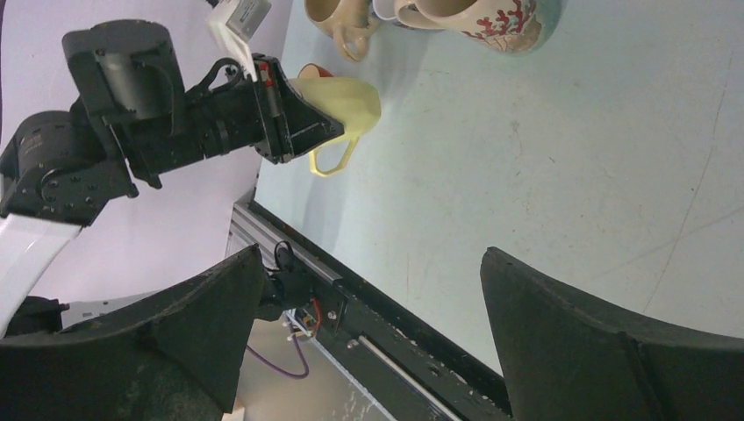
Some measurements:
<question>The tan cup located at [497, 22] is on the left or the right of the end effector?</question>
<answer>right</answer>
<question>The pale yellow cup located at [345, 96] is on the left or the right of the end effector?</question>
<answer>left</answer>
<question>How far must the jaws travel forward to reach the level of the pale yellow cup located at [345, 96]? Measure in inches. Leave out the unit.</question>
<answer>12.1</answer>
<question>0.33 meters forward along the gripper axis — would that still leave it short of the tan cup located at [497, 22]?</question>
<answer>No.</answer>
